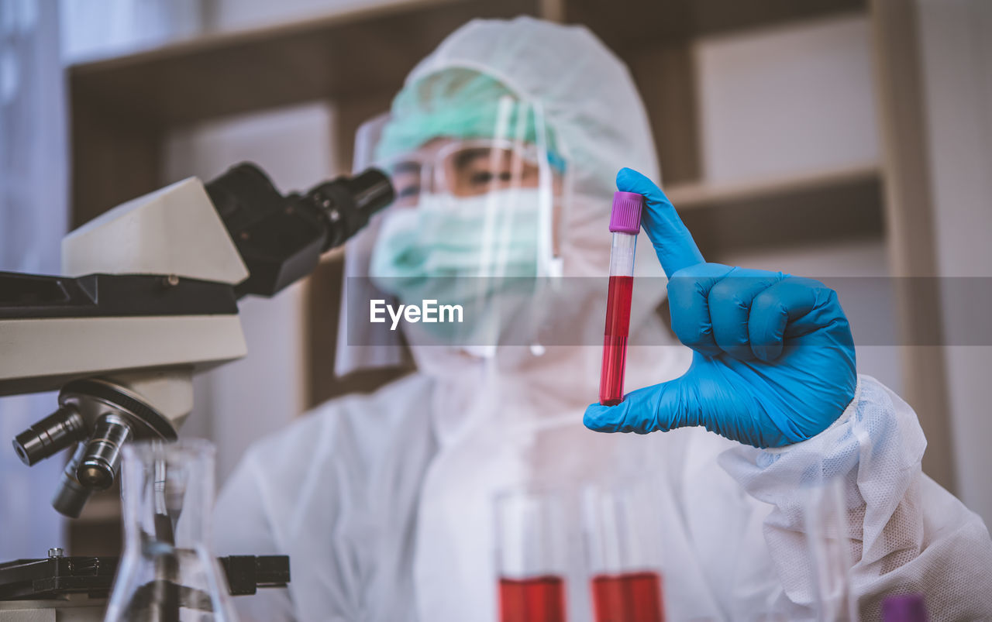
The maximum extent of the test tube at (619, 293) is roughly 4.7 inches.
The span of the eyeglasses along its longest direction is 4.9 inches.
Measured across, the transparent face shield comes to 9.2 inches.
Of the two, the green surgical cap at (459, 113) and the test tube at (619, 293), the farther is the green surgical cap.
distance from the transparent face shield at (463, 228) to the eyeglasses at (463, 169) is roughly 2.1 inches
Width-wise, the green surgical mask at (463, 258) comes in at 5.5 inches.
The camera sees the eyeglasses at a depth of 40.7 inches.
